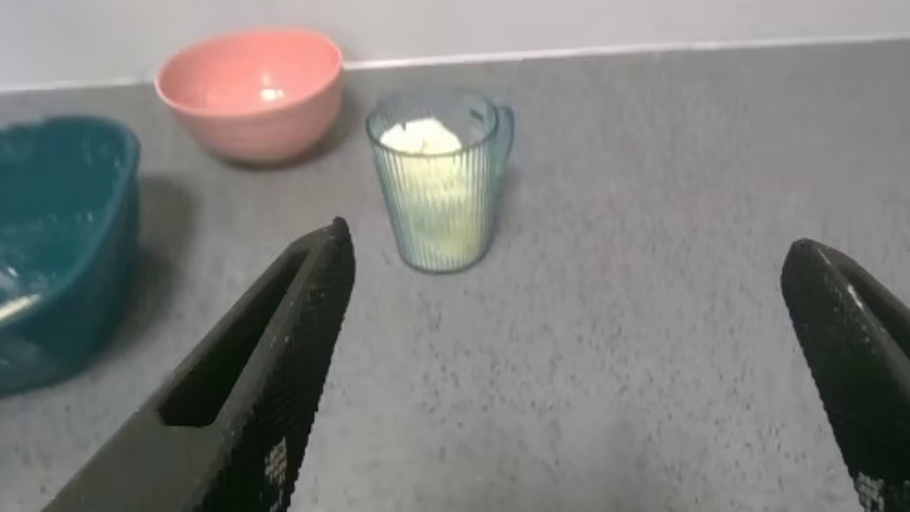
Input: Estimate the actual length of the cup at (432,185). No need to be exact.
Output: ~13 cm
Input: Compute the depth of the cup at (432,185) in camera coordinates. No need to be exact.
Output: ~36 cm
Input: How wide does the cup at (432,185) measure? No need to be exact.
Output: ~8 cm
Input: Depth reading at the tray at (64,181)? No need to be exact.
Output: ~43 cm
